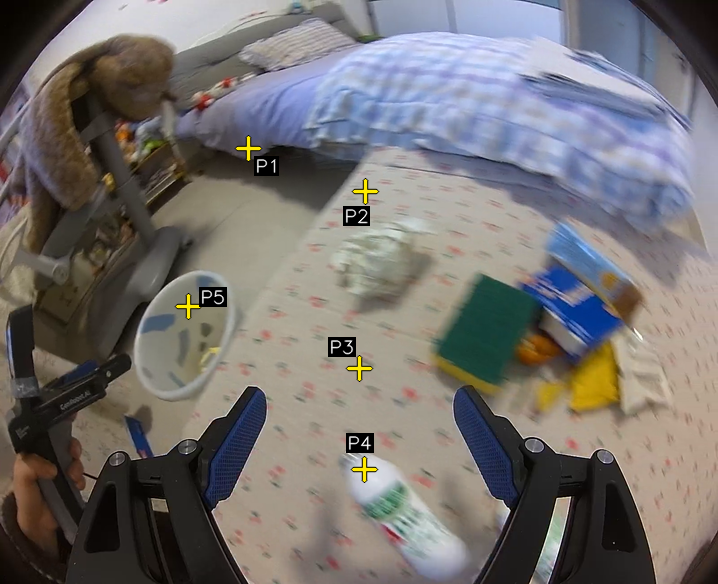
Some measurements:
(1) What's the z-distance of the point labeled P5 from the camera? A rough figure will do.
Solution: 39 cm.
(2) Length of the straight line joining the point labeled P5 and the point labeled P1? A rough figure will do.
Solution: 84 cm.
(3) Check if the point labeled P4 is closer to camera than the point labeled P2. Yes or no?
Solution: Yes.
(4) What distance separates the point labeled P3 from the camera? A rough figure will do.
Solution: 24 cm.
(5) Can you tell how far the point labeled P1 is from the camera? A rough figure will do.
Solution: 89 cm.
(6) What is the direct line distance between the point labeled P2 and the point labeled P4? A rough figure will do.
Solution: 33 cm.
